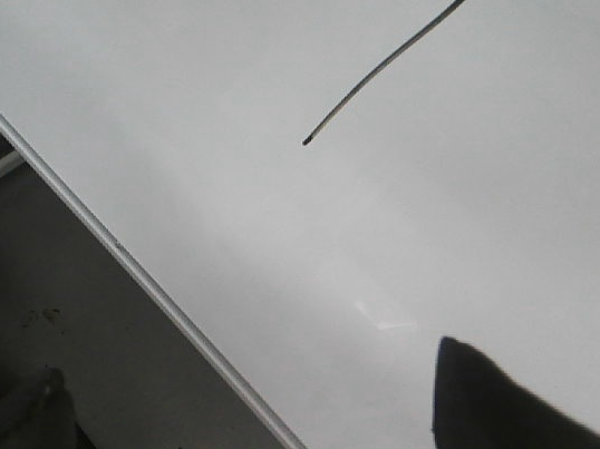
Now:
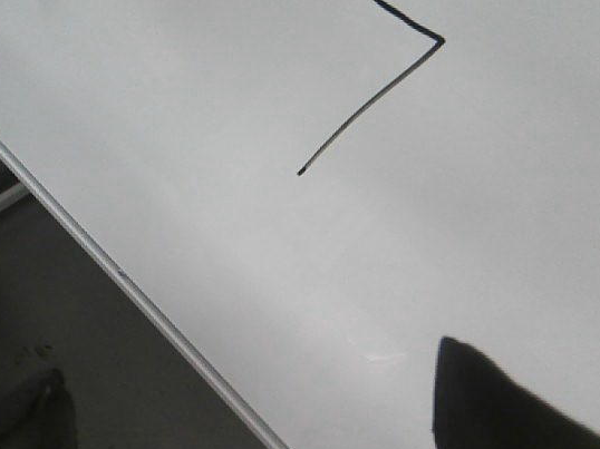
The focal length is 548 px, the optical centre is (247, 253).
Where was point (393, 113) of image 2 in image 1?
[405, 79]
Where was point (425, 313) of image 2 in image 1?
[435, 296]
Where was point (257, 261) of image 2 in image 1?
[258, 237]
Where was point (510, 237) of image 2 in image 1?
[530, 218]
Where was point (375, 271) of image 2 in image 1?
[382, 250]
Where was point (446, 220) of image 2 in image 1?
[461, 197]
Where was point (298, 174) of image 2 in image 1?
[303, 144]
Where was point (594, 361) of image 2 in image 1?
out of view
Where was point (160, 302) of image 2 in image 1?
[159, 276]
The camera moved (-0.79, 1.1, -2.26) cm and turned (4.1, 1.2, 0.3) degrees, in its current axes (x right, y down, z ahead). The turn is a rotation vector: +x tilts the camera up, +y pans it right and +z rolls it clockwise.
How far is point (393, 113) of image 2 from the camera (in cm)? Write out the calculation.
Match in image 1: (405, 79)
Lens distortion: small
Corrected for the turn = (405, 79) rotated by (-4.1, -1.2, -0.3) degrees = (389, 121)
Shift in y = 121 - 113 = 8 px, too small to triangulate
Depth ≈ 34.0 cm
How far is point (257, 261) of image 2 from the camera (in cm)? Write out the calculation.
Match in image 1: (258, 237)
Lens distortion: small
Corrected for the turn = (258, 237) rotated by (-4.1, -1.2, -0.3) degrees = (247, 276)
Shift in y = 276 - 261 = 15 px
Pixels from centre = 276 - 253 = 23 px
Depth = (focal length · move down - pixels from centre · move ahead) / shift = (548 · 1.1 - 23 · (-2.26)) / 15 = (602.8 - (-51.98)) / 15 = 654.78 / 15 = 43.7 cm
